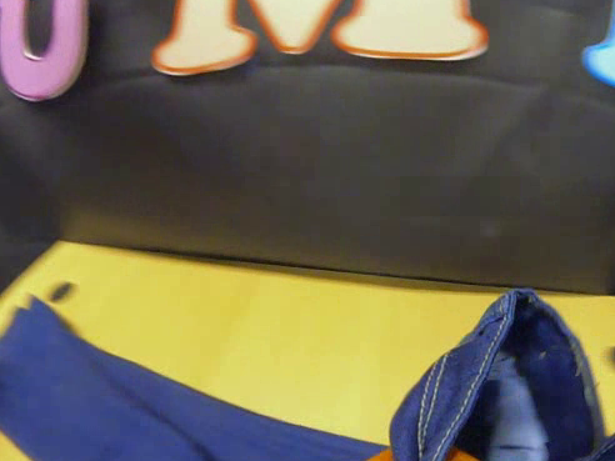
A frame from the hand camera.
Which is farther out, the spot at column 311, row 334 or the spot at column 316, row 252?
spot at column 316, row 252
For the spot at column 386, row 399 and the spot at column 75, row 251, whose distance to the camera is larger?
spot at column 75, row 251
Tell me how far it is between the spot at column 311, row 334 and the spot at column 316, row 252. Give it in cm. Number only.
12.8
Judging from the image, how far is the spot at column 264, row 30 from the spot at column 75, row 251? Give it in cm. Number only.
50.5
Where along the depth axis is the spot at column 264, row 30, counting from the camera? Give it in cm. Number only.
34.6
